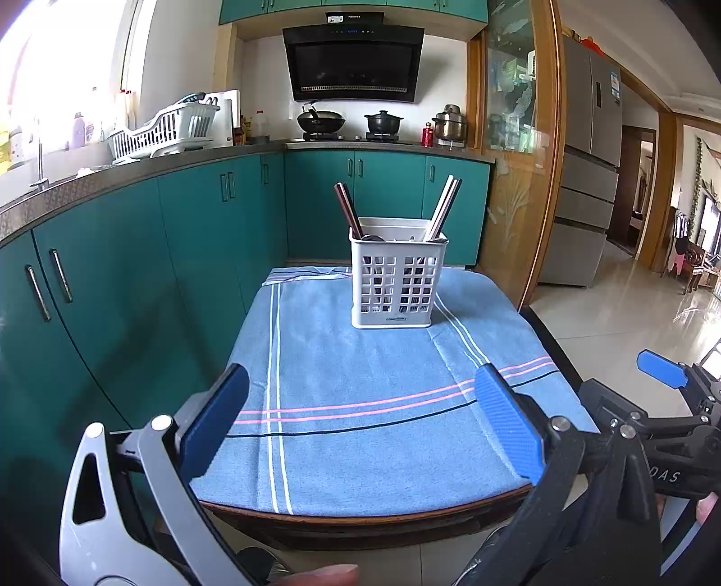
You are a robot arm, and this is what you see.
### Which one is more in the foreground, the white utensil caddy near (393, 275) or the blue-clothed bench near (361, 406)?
The blue-clothed bench

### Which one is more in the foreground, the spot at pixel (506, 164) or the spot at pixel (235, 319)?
The spot at pixel (235, 319)

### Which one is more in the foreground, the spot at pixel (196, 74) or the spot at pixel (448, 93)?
The spot at pixel (196, 74)

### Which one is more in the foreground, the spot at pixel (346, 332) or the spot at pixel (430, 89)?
The spot at pixel (346, 332)

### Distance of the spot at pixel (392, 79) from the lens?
1536 millimeters

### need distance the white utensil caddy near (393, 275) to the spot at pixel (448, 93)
2020 millimeters

